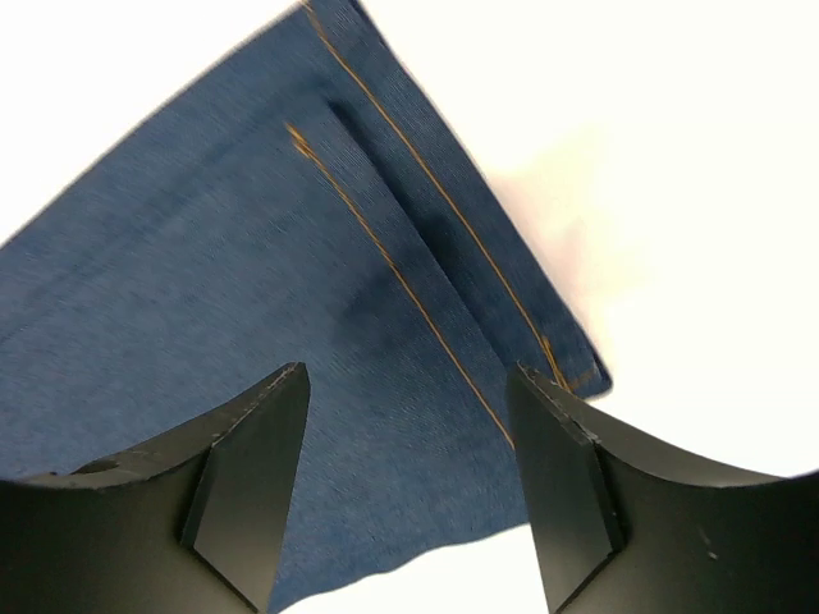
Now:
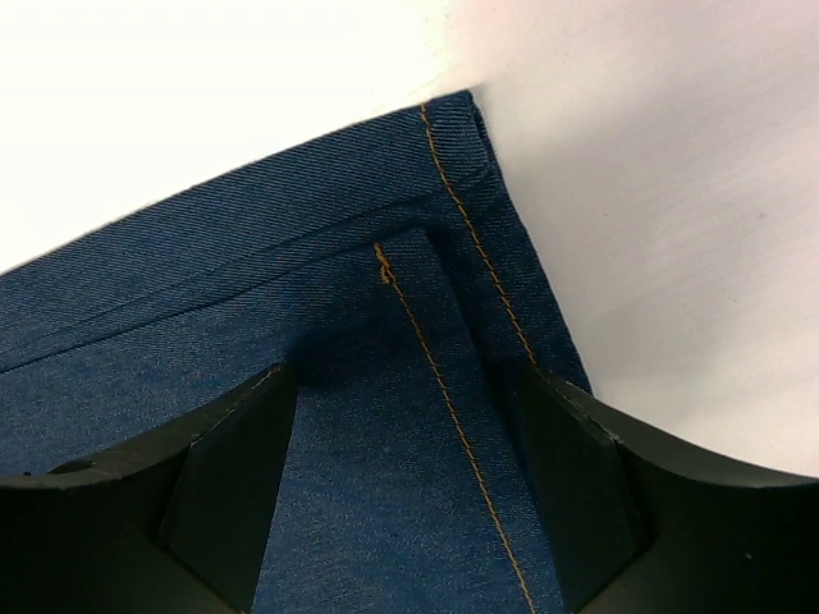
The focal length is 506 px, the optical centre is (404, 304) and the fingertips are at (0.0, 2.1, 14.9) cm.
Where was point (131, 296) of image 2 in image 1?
[109, 231]
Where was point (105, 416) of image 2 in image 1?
[110, 354]
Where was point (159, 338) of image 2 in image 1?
[138, 263]
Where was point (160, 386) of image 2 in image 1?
[149, 313]
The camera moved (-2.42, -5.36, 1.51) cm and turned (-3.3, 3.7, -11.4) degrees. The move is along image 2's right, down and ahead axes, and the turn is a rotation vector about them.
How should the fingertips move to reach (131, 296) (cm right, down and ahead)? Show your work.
Same point in image 1: (109, 231)
Lens distortion: small
Corrected for the turn = (109, 231) rotated by (3.3, -3.7, 11.4) degrees = (84, 134)
Disparity in y = 134 - 296 = -162 px
Pixels from centre = 134 - 304 = -170 px
Depth = (focal length * move down - pixels from centre * move ahead) / disparity = (506 * (-5.36) - (-170) * 1.51) / (-162) = (-2712.16 - (-256.7)) / (-162) = -2455.46 / (-162) = 15.2 cm
Right of the camera ~ -8.4 cm
Down from the camera ~ -0.3 cm
Offset = (right, down, depth) - fingertips = (-8.4, -0.3, 15.2) - (0.0, 2.1, 14.9) = (-8.4, -2.4, 0.3) cm
Would closing now pinch that exact spot? no
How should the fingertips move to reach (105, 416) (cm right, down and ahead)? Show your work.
Same point in image 1: (110, 354)
Lens distortion: small
Corrected for the turn = (110, 354) rotated by (3.3, -3.7, 11.4) degrees = (64, 262)
Disparity in y = 262 - 416 = -154 px
Pixels from centre = 262 - 304 = -42 px
Depth = (focal length * move down - pixels from centre * move ahead) / disparity = (506 * (-5.36) - (-42) * 1.51) / (-154) = (-2712.16 - (-63.42)) / (-154) = -2648.74 / (-154) = 17.2 cm
Right of the camera = (x - centre x) * depth / focal length = (105 - 404) * 17.2 / 506 = -10.2 cm
Down from the camera = (y - centre y) * depth / focal length = (416 - 304) * 17.2 / 506 = 3.8 cm
Offset = (right, down, depth) - fingertips = (-10.2, 3.8, 17.2) - (0.0, 2.1, 14.9) = (-10.2, 1.7, 2.3) cm
Would closing now pinch that exact spot? no
